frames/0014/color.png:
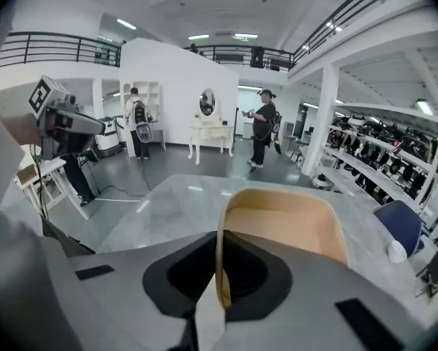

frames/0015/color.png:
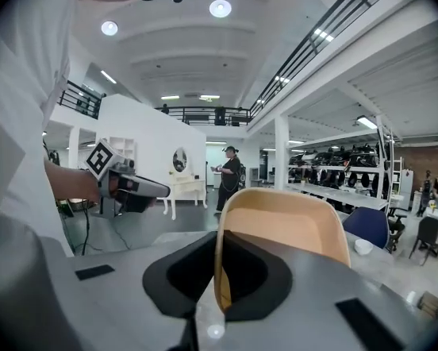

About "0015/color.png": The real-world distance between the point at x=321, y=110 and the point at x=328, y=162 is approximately 1.87 m.
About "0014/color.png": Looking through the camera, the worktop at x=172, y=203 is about 0.44 m away.
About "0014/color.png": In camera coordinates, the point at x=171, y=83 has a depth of 2.68 m.
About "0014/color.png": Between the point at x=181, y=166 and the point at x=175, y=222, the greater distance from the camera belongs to the point at x=181, y=166.
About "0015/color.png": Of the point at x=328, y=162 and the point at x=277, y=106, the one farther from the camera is the point at x=277, y=106.
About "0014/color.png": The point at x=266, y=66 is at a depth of 3.33 m.
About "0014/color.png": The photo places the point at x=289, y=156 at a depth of 3.64 m.
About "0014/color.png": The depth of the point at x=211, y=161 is 2.71 m.
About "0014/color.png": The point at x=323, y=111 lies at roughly 1.66 m from the camera.
